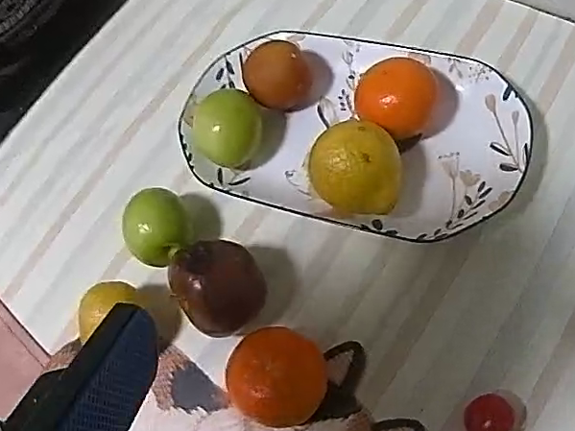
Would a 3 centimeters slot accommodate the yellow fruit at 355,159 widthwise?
no
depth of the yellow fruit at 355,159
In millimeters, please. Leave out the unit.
365
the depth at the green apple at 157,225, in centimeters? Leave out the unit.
38.1
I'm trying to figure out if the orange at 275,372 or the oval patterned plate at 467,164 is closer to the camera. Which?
orange
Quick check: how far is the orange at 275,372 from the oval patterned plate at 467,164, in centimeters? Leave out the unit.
19.3
